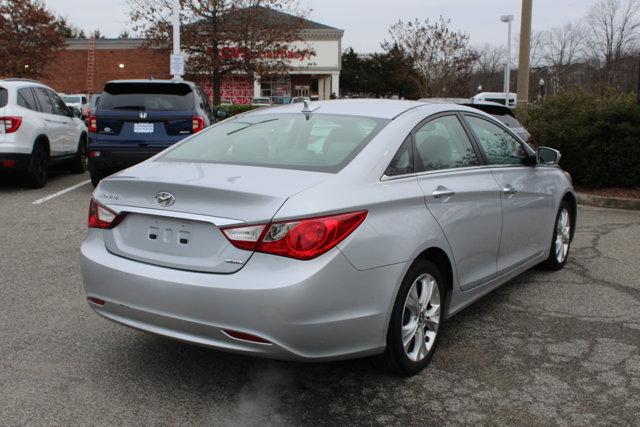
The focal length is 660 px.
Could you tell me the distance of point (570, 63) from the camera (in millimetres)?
53812

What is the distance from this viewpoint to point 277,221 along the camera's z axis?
2.98 metres

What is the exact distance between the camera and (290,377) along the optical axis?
12.0ft

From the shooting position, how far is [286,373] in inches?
146

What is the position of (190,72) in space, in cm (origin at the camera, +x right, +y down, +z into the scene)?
(-505, -550, 2577)

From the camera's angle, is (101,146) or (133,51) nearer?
(101,146)

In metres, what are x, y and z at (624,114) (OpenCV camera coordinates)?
(4.67, -1.52, 10.12)

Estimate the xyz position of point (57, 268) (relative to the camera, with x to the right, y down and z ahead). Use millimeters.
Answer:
(-2317, 486, 5828)

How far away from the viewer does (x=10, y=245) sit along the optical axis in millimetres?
6672

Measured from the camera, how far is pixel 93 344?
407 centimetres

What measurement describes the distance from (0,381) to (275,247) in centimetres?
177

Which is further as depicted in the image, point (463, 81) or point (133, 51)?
point (133, 51)

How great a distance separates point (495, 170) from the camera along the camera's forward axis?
461cm

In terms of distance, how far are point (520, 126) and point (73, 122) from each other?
25.7 ft

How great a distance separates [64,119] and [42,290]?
7.12m

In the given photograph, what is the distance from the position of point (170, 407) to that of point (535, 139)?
9.37 meters

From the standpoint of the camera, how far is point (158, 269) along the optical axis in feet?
10.5

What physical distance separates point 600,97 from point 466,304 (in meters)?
8.35

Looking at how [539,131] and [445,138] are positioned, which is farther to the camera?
[539,131]

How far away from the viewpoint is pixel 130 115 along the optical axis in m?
9.62

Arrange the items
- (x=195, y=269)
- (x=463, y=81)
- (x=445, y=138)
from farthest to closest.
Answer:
(x=463, y=81), (x=445, y=138), (x=195, y=269)

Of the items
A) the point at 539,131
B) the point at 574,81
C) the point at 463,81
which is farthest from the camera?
the point at 574,81

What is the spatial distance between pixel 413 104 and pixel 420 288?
4.32 feet
